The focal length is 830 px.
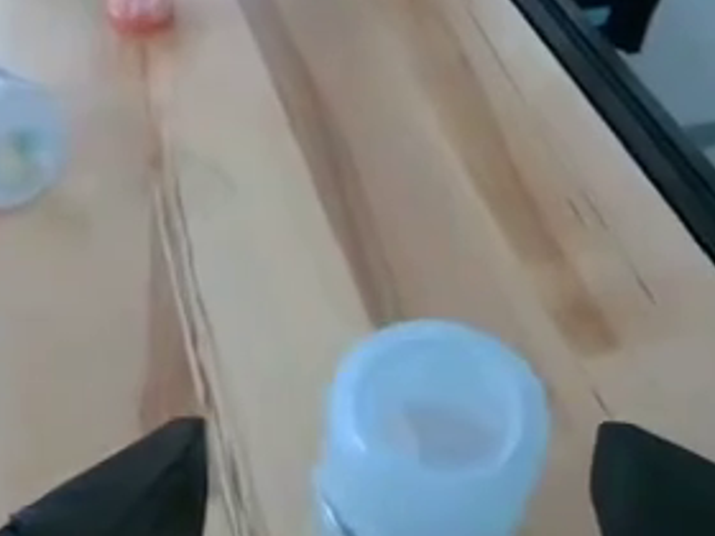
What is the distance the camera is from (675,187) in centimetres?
23.6

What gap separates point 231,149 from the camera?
0.785ft

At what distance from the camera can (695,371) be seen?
0.196m

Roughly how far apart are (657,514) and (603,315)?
4.79 inches

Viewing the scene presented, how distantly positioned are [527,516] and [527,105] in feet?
0.451

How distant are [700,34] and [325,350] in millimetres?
1782

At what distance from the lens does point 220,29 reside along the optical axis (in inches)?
11.00

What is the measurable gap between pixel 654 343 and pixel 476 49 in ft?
0.406

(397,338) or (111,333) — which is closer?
(397,338)

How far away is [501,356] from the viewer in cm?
12.1

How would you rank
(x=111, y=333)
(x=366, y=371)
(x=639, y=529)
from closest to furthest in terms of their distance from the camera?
(x=639, y=529), (x=366, y=371), (x=111, y=333)

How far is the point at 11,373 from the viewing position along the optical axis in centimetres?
18.5

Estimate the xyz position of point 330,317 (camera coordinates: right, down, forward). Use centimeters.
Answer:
(-0.7, 1.2, 20.1)

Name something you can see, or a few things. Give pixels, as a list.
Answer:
- clear bottle [427,478]

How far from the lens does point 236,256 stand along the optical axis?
21.2cm

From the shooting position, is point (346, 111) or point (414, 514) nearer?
point (414, 514)

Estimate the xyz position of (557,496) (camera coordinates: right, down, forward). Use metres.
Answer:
(0.042, 0.048, 0.172)

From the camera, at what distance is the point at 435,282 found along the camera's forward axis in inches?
8.27
